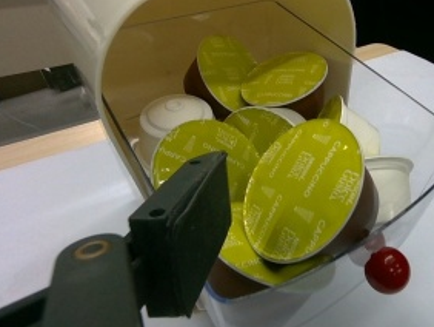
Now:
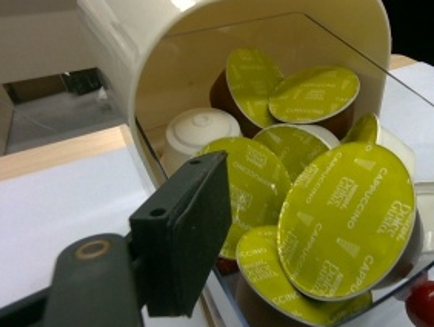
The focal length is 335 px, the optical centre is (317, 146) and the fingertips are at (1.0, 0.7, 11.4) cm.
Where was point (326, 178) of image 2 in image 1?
[287, 154]
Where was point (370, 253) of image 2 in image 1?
[322, 218]
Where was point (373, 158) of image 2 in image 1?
[328, 132]
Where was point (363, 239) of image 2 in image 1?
[317, 206]
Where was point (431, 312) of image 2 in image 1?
[387, 274]
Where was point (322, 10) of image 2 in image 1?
out of view
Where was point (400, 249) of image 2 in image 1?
[349, 212]
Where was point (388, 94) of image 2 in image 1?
[356, 78]
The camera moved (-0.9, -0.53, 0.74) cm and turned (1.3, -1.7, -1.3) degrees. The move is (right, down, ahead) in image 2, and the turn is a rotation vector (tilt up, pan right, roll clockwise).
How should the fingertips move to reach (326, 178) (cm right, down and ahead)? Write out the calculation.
Match in image 1: (287, 154)
Lens distortion: small
Without the rotation = (287, 154) rotated by (-1.3, 1.7, 1.3) degrees = (297, 161)
Shift in x = 297 - 326 = -29 px
Pixels from centre = 297 - 317 = -20 px
Depth = (focal length × move right - pixels from centre × move ahead) / shift = (335 × (-0.9) - (-20) × 0.74) / (-29) = (-301.5 - (-14.8)) / (-29) = -286.7 / (-29) = 9.9 cm
Right of the camera = (x - centre x) × depth / focal length = (326 - 317) × 9.9 / 335 = 0.3 cm
Down from the camera = (y - centre y) × depth / focal length = (178 - 146) × 9.9 / 335 = 0.9 cm
Offset = (right, down, depth) - fingertips = (0.3, 0.9, 9.9) - (1.0, 0.7, 11.4) = (-0.7, 0.2, -1.5) cm
Between the fingers? yes
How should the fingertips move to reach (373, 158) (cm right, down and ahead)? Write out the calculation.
Match in image 1: (328, 132)
Lens distortion: small
Without the rotation = (328, 132) rotated by (-1.3, 1.7, 1.3) degrees = (338, 140)
Shift in x = 338 - 373 = -35 px
Pixels from centre = 338 - 317 = 21 px
Depth = (focal length × move right - pixels from centre × move ahead) / shift = (335 × (-0.9) - 21 × 0.74) / (-35) = (-301.5 - 15.54) / (-35) = -317.04 / (-35) = 9.1 cm
Right of the camera = (x - centre x) × depth / focal length = (373 - 317) × 9.1 / 335 = 1.5 cm
Down from the camera = (y - centre y) × depth / focal length = (158 - 146) × 9.1 / 335 = 0.3 cm
Offset = (right, down, depth) - fingertips = (1.5, 0.3, 9.1) - (1.0, 0.7, 11.4) = (0.5, -0.4, -2.3) cm
Between the fingers? maybe
